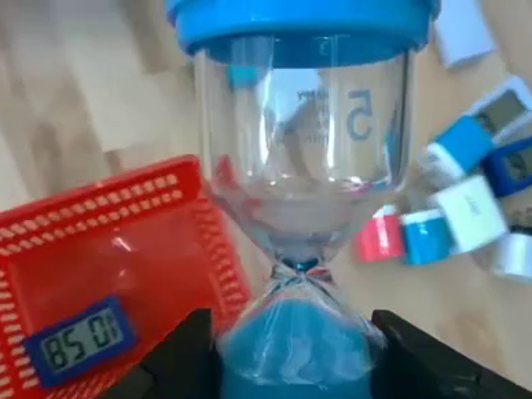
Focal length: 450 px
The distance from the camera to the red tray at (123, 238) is 294 millimetres.
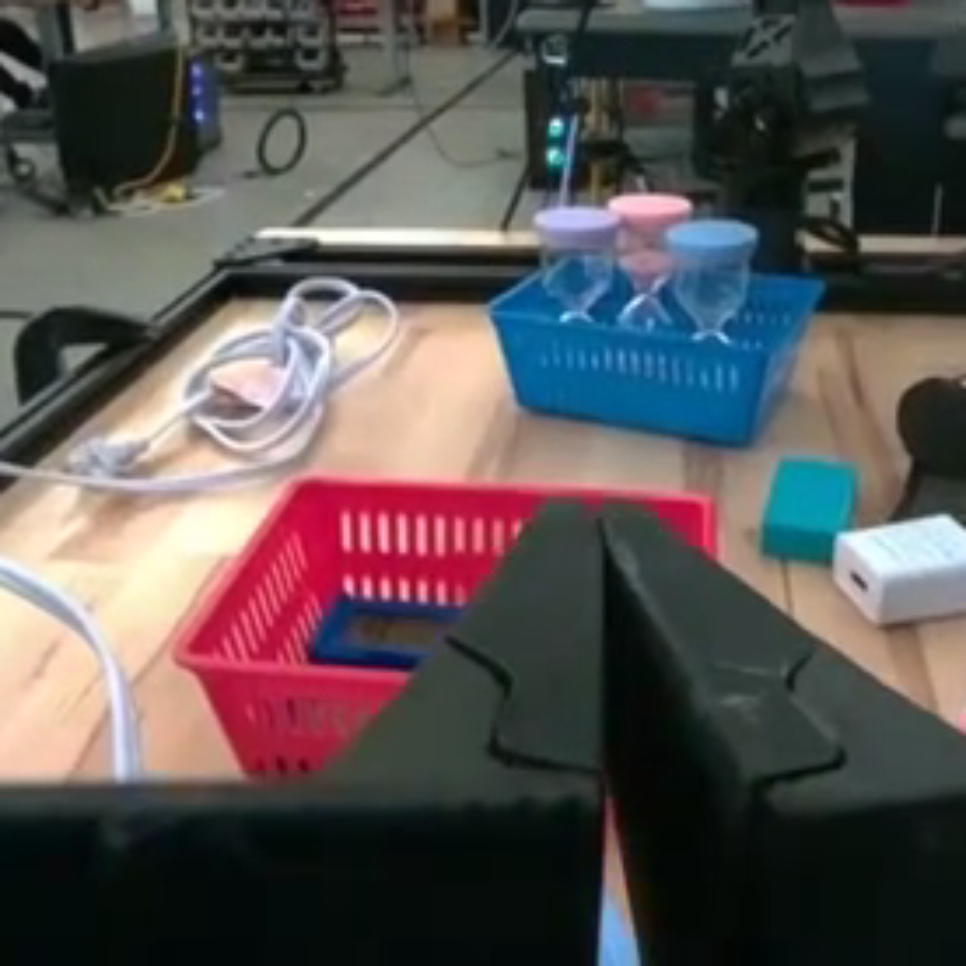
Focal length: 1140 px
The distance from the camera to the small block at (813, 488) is 482 millimetres.
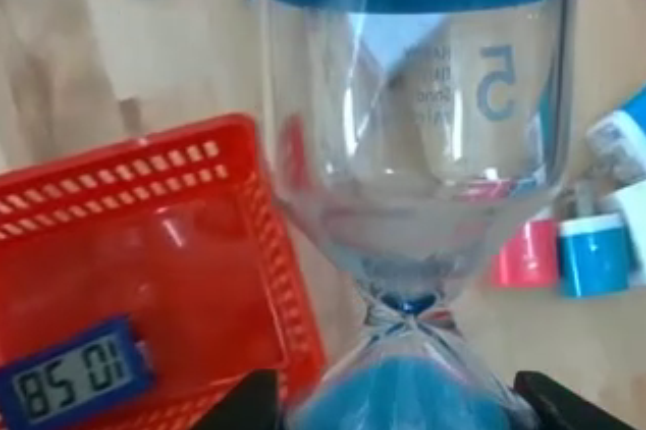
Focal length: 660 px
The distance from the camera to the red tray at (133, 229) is 293 millimetres.
